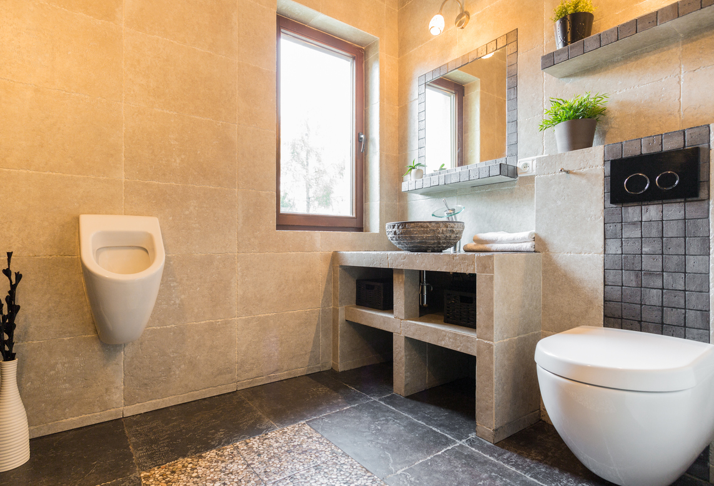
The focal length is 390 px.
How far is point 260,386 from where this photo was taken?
217 centimetres

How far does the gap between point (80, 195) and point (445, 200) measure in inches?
75.5

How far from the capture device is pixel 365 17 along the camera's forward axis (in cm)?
267

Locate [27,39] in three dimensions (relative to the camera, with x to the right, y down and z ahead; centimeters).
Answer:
(-135, -83, 162)

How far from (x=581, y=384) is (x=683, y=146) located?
36.2 inches

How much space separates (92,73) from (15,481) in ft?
5.27

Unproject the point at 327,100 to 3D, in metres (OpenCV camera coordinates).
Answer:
(-0.20, -0.96, 2.66)

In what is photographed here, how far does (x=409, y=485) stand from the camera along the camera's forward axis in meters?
1.27

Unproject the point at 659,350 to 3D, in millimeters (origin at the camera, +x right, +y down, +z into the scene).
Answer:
(888, 316, 1139)

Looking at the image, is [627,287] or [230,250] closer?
[627,287]

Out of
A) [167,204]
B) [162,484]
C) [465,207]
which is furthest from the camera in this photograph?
[465,207]

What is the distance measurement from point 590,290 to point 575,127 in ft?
2.25

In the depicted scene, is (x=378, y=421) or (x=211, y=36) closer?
(x=378, y=421)

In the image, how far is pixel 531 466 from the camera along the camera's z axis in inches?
53.9

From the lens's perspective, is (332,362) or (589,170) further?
(332,362)

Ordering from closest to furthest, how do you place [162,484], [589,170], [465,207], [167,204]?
[162,484] < [589,170] < [167,204] < [465,207]

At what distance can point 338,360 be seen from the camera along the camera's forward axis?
2409mm

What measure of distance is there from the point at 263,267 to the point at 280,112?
97 centimetres

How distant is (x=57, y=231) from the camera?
1656 mm

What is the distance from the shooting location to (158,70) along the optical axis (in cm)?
189

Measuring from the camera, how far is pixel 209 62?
80.1 inches

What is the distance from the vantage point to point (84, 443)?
156cm

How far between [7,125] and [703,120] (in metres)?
2.68
